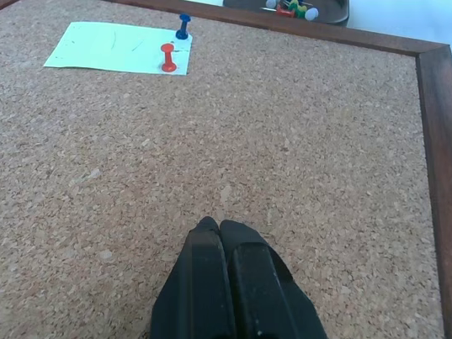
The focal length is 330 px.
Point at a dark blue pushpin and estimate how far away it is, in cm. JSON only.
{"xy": [184, 25], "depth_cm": 19.4}
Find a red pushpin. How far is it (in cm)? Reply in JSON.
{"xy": [168, 58], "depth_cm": 16.9}
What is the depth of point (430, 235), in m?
0.110
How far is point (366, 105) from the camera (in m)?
0.157
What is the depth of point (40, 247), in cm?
10.3
